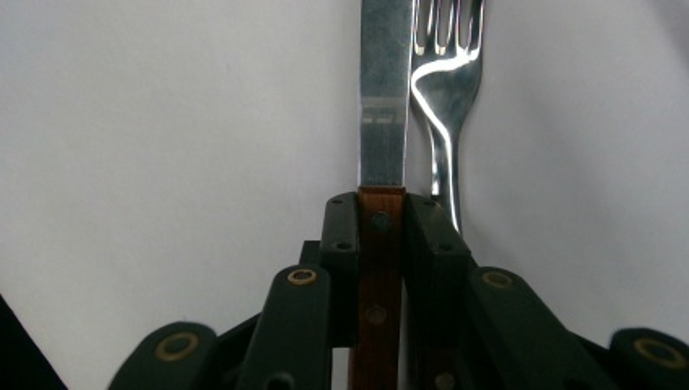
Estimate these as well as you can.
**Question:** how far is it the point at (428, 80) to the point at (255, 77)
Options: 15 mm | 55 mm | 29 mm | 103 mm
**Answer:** 55 mm

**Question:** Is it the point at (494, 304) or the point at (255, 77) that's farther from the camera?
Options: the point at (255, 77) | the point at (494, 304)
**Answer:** the point at (255, 77)

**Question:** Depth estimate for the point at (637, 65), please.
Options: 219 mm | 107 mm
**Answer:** 107 mm

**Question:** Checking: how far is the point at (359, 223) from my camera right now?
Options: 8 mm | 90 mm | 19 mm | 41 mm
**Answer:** 90 mm

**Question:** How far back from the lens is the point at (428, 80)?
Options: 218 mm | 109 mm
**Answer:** 109 mm

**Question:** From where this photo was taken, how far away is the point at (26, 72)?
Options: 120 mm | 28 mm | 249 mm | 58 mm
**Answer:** 120 mm

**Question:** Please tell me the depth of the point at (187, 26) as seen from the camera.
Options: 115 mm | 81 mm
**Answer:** 115 mm

